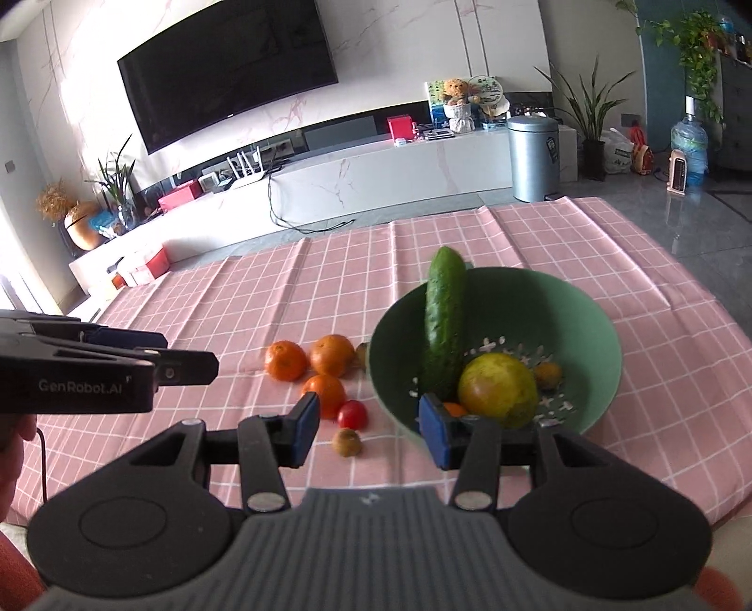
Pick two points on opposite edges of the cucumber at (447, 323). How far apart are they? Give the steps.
Actual span ≈ 3.3 cm
Endpoints: (424, 322), (464, 325)
Span in pixels = √((464 - 424)² + (325 - 322)²) = 40 px
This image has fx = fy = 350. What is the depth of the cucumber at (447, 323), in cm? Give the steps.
Depth = focal length × actual span / span in pixels = 350 × 3.3 / 40 = 28.9 cm
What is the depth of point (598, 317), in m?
0.240
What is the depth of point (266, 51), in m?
1.341
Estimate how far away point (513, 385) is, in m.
0.238
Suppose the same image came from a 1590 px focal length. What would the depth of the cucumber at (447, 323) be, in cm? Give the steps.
Depth = focal length × actual span / span in pixels = 1590 × 3.3 / 40 = 131.2 cm
